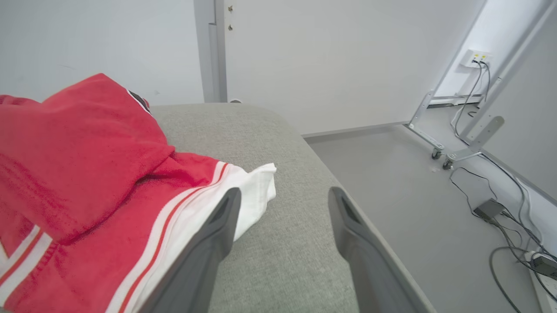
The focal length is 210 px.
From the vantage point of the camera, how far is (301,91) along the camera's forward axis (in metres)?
0.683

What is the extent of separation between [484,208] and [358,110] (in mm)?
566

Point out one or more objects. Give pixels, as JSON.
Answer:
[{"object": "white sleeve", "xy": [257, 182]}]

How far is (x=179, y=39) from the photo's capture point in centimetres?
43.0

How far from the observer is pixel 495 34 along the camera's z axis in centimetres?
112.9

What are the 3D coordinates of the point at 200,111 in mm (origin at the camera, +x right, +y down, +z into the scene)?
(-121, -71, 343)

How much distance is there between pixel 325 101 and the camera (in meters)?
0.753

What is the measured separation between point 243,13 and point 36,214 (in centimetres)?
51.4

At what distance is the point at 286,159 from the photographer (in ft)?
0.942

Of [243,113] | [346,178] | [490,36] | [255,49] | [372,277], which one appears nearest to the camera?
[372,277]

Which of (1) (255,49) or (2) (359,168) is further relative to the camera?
(2) (359,168)

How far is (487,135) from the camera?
35.40 inches

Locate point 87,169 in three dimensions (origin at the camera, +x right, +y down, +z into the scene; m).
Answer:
(-0.135, 0.009, 0.150)

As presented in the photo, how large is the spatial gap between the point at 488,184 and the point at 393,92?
0.552 meters

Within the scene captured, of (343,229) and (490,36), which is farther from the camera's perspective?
(490,36)

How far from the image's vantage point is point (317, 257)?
0.623 feet

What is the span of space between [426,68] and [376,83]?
0.266 metres

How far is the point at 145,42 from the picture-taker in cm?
40.7
